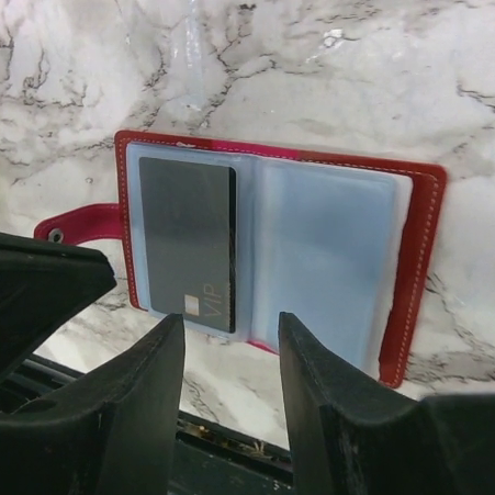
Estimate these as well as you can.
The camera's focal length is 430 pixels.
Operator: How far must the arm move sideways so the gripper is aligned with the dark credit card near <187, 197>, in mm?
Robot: Left 22 mm.
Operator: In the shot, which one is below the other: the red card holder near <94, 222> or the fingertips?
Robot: The fingertips.
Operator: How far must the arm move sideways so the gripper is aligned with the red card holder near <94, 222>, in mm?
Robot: Left 75 mm.
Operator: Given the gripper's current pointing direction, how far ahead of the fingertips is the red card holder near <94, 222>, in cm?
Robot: 8.7 cm.
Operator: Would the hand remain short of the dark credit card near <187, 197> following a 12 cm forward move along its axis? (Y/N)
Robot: N.
